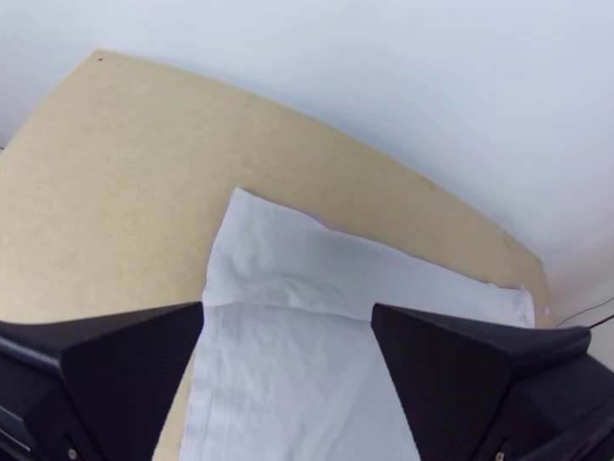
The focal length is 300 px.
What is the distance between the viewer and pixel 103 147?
247 millimetres

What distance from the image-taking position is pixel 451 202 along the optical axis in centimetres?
52.6

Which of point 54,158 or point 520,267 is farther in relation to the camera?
point 520,267

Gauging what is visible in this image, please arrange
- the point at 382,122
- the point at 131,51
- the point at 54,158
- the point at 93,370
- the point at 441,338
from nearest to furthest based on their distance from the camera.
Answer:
the point at 93,370 → the point at 441,338 → the point at 54,158 → the point at 131,51 → the point at 382,122

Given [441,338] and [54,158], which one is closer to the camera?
[441,338]

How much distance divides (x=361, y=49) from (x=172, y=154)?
27.9cm

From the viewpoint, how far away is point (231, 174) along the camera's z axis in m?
0.309

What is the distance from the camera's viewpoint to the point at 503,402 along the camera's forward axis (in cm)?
4.0

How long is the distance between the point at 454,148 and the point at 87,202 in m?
0.556

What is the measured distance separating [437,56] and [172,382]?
45.2 cm

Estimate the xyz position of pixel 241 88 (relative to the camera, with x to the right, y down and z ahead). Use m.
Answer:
(-0.095, -0.214, 0.398)

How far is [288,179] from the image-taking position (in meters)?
0.344

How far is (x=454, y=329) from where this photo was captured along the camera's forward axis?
61mm

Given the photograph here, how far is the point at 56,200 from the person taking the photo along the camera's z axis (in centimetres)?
20.0

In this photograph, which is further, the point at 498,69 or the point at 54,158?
the point at 498,69

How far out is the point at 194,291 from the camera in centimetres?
23.4

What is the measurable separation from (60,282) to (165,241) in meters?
0.105

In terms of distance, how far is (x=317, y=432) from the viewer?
22.2cm

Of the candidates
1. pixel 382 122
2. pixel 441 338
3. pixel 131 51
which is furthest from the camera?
pixel 382 122

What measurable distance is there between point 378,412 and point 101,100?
47.5cm

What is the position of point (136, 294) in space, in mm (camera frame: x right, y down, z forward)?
(-139, 53, 208)

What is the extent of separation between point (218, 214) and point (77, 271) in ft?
0.482

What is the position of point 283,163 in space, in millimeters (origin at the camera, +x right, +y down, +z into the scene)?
(-28, -82, 353)
